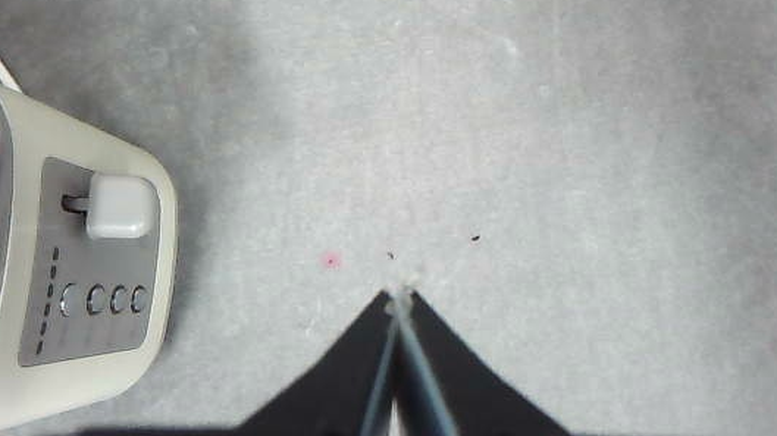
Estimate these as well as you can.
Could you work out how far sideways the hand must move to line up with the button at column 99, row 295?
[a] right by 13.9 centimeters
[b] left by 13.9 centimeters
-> [b] left by 13.9 centimeters
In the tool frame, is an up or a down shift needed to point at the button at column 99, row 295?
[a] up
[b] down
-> [b] down
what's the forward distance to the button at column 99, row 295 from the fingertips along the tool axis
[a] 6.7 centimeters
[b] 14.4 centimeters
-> [b] 14.4 centimeters
